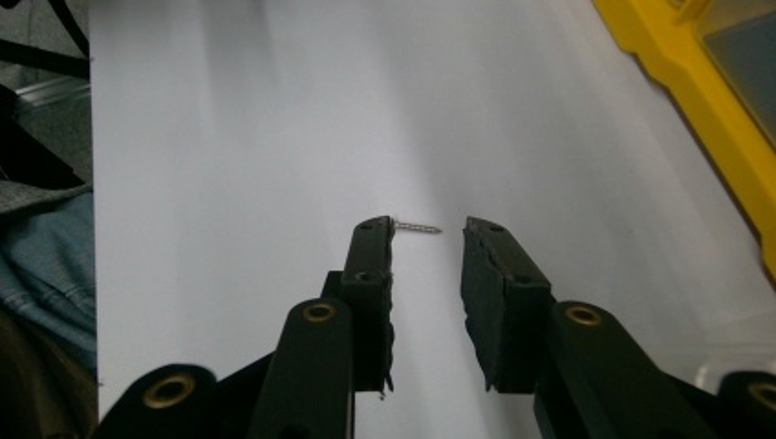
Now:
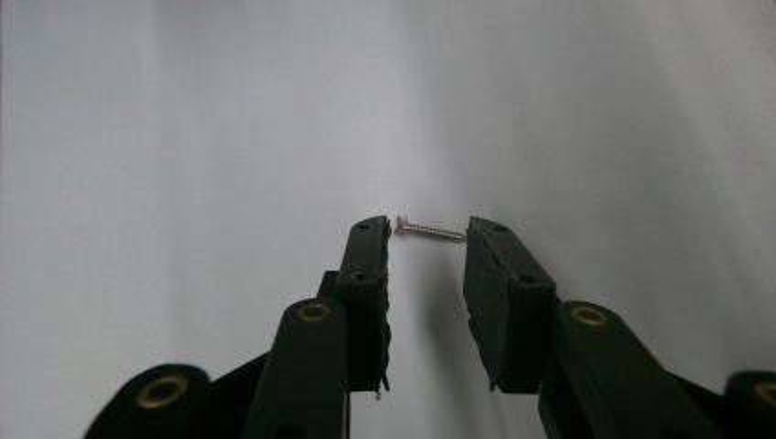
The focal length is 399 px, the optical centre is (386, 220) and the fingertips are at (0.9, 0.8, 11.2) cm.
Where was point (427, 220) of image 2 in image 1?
[414, 219]
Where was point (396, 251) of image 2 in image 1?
[397, 251]
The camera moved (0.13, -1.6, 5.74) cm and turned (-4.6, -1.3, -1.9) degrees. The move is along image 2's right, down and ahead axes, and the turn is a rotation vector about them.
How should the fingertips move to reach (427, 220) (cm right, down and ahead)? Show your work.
In image 1: (414, 219)
Lens distortion: small
Corrected for the turn = (414, 219) rotated by (4.6, 1.3, 1.9) degrees = (424, 188)
Disparity in y = 188 - 220 = -32 px
Pixels from centre = 188 - 220 = -32 px
Depth = (focal length * move down - pixels from centre * move ahead) / disparity = (399 * (-1.6) - (-32) * 5.74) / (-32) = (-638.4 - (-183.68)) / (-32) = -454.72 / (-32) = 14.2 cm
Right of the camera = (x - centre x) * depth / focal length = (427 - 386) * 14.2 / 399 = 1.5 cm
Down from the camera = (y - centre y) * depth / focal length = (220 - 220) * 14.2 / 399 = 0.0 cm
From the fingertips = (right, down, depth) - fingertips = (1.5, 0.0, 14.2) - (0.9, 0.8, 11.2) = (0.6, -0.8, 3.0) cm
Would the fingertips close on that exact spot? no
